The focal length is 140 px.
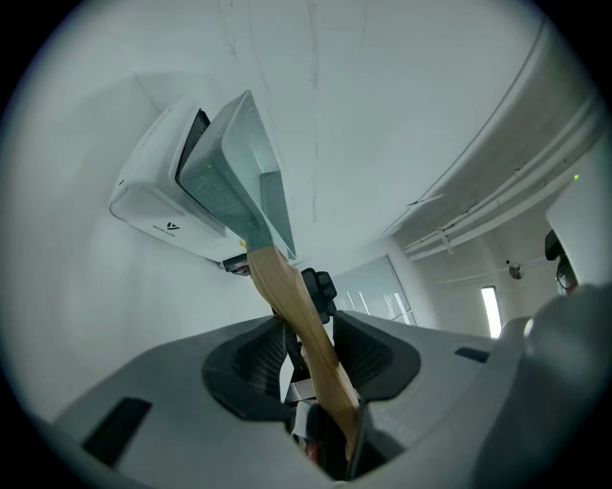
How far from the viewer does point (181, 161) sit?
4.48 inches

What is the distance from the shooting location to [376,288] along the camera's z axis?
2271 mm

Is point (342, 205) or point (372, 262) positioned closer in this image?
point (342, 205)

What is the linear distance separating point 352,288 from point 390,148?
219.0cm

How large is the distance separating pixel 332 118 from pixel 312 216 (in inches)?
20.09

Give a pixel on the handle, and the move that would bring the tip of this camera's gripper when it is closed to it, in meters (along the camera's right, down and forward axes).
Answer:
(297, 326), offset (-0.015, 0.004, -0.016)

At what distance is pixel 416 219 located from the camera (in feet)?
6.76

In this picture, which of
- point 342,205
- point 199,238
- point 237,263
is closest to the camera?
point 199,238

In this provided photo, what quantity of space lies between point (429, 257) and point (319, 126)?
3120 millimetres

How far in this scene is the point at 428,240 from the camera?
69.28 inches

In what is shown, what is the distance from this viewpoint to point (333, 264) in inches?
95.06

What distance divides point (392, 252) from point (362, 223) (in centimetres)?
158.3

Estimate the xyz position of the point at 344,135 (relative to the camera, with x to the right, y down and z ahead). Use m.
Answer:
(0.113, -0.330, 0.369)

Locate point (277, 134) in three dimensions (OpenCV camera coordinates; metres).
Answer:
(-0.073, -0.276, 0.307)

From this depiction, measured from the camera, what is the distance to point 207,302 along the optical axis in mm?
202

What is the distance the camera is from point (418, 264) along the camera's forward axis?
2.31 meters

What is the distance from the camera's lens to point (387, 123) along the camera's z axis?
0.35m

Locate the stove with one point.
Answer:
(154, 196)

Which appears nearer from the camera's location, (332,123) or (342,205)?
(332,123)

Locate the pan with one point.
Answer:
(234, 163)
